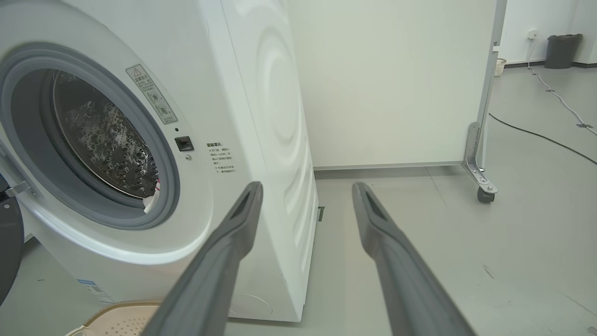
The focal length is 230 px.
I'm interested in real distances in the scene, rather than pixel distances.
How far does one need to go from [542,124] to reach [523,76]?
1.395m

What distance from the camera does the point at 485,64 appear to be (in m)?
0.674

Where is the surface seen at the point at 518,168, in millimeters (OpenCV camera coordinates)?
(891, -68, 880)

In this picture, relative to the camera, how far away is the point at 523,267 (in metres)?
0.540

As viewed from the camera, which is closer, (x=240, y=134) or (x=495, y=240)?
(x=240, y=134)

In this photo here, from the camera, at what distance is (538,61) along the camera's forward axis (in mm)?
2393

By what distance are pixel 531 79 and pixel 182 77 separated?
290.3cm

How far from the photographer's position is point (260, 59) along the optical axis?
0.357 meters

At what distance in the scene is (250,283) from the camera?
17.57 inches

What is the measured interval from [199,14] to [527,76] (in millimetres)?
3012

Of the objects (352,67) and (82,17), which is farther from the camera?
(352,67)

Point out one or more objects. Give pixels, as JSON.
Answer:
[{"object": "dark bin", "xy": [562, 49]}]

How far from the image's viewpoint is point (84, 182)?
476mm

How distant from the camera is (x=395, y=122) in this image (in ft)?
2.707

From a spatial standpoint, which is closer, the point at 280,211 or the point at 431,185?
the point at 280,211

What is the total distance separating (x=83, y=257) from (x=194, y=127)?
47.1 cm

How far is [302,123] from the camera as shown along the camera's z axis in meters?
0.659

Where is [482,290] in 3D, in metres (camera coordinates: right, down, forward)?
(0.438, 0.246, 0.518)
